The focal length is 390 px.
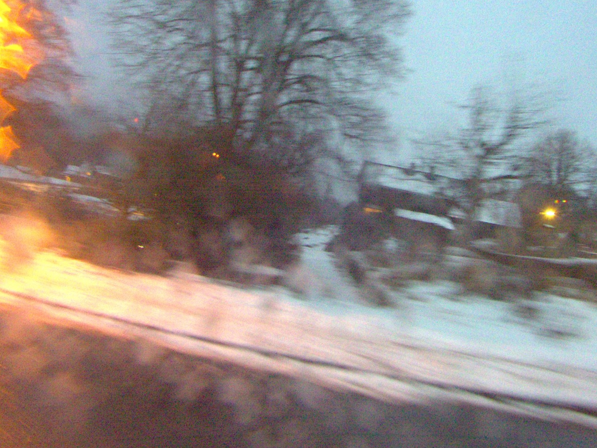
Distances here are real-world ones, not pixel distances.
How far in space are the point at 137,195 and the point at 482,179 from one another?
12.6 meters

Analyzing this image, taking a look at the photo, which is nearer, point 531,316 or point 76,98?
point 531,316

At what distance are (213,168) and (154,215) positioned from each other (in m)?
1.42

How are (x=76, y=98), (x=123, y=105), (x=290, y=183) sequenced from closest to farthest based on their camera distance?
1. (x=290, y=183)
2. (x=123, y=105)
3. (x=76, y=98)

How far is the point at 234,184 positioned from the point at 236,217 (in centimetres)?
124

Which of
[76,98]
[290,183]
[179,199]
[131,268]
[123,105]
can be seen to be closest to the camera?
[179,199]

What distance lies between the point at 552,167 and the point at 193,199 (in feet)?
24.8

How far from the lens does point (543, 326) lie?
579cm

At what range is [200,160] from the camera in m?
8.09

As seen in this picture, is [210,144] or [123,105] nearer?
[210,144]

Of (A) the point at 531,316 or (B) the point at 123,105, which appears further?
(B) the point at 123,105

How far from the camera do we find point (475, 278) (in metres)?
7.64

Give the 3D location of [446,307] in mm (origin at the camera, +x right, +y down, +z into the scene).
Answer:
(2682, 1456, 6928)

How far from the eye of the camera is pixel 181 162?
7760 millimetres

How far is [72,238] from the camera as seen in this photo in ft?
30.6

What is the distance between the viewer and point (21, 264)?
7783 millimetres

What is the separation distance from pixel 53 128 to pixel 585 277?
16836 mm

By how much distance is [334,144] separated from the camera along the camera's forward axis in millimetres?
15286

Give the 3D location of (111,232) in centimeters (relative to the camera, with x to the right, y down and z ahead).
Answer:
(-402, 18, 881)

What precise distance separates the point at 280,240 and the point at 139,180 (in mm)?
3057

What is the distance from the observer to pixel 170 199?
300 inches

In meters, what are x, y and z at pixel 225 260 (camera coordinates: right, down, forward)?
(-1.43, 0.70, 7.88)

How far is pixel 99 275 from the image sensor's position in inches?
293
